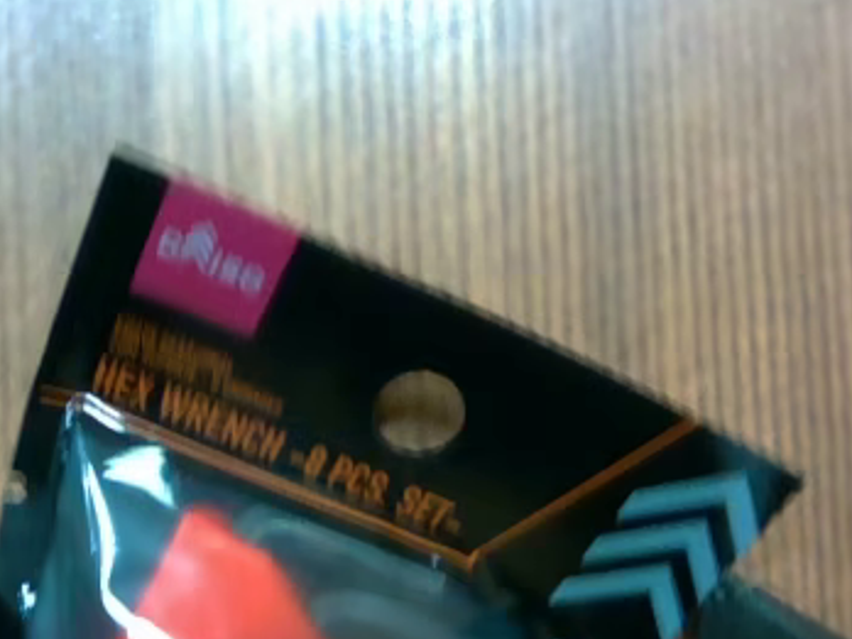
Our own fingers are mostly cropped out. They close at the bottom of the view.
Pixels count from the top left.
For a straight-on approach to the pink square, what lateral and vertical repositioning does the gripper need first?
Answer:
14 millimetres left and 42 millimetres up
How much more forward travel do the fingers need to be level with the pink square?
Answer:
around 10 millimetres
